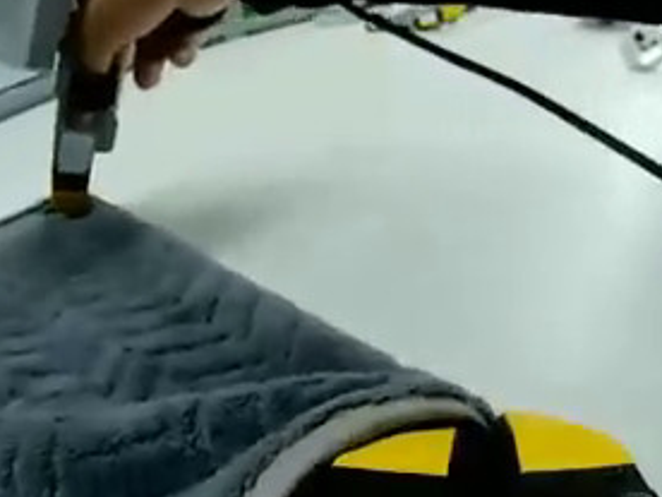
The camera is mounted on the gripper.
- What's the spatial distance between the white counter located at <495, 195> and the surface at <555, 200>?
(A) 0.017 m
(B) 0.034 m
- (B)
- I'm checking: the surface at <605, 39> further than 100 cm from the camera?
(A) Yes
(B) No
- (B)
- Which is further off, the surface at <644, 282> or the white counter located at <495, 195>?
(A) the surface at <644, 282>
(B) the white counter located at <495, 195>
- (B)
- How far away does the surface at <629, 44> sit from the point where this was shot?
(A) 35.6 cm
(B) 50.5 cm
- (B)
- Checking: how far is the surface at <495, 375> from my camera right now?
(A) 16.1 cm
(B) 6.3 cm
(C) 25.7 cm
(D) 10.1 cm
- (A)
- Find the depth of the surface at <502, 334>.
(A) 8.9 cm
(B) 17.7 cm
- (B)
